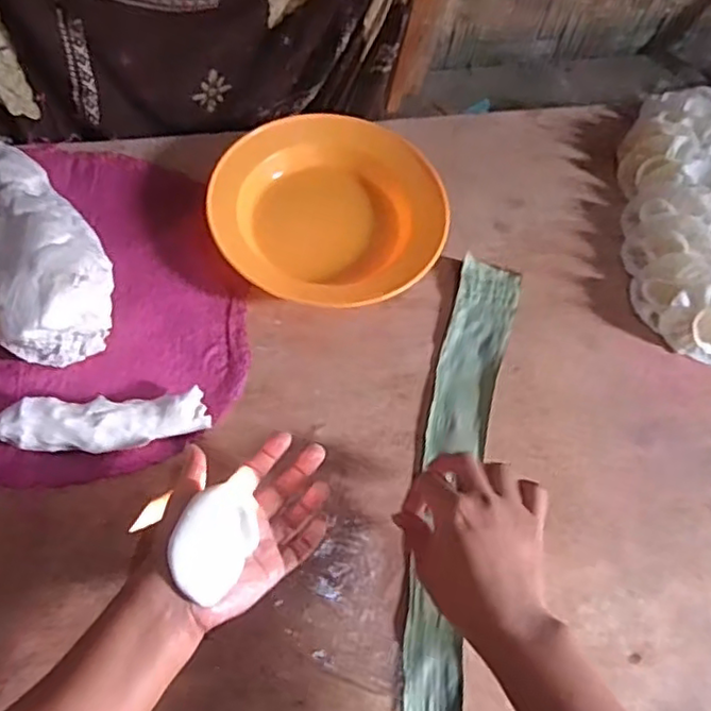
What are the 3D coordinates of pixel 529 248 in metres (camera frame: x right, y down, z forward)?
(0.159, -0.101, 0.701)

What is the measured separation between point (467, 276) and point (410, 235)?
65 mm

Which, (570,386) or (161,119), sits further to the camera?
(161,119)

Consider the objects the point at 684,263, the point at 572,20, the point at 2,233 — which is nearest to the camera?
the point at 2,233

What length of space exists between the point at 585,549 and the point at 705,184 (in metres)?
0.385

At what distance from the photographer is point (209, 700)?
45.8 cm

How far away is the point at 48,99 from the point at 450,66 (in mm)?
523

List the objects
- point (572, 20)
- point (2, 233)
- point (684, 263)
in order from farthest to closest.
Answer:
point (572, 20)
point (684, 263)
point (2, 233)

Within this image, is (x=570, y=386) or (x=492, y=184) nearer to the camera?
(x=570, y=386)

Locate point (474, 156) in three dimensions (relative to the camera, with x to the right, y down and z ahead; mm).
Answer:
(114, -203, 750)

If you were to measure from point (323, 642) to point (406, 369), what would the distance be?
0.245 m

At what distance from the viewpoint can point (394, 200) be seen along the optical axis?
0.686 m

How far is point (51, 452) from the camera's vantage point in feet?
1.660

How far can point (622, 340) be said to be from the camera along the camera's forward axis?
2.165 feet

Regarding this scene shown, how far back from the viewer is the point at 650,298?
0.682 m

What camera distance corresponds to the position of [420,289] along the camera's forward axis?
663 mm

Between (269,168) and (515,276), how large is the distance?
257 mm

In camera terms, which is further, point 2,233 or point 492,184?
point 492,184

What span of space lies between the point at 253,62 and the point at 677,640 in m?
0.630

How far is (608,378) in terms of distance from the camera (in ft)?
2.094

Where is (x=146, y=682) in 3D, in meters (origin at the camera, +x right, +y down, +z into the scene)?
(-0.127, 0.196, 0.385)

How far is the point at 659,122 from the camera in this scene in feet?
2.545

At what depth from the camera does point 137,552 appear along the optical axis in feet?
1.632
